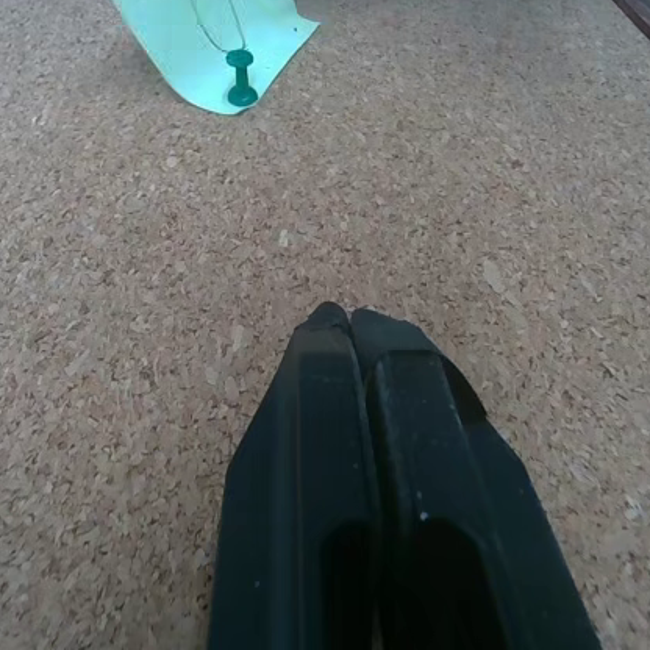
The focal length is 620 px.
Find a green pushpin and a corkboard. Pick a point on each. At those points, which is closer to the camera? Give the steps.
Green pushpin: pixel (242, 94), depth ≈ 15.8 cm
Corkboard: pixel (63, 266), depth ≈ 12.3 cm
Compare the depths: 12.3 < 15.8
Closer: corkboard
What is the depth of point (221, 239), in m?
0.127
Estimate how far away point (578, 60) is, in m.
0.168
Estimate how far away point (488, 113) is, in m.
0.153
